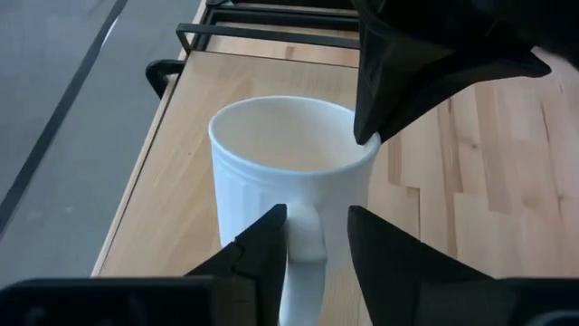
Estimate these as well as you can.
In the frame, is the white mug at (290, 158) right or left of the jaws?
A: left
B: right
A: left
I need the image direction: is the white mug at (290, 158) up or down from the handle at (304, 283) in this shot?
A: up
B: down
A: up
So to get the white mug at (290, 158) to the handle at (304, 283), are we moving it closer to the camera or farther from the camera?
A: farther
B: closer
B: closer
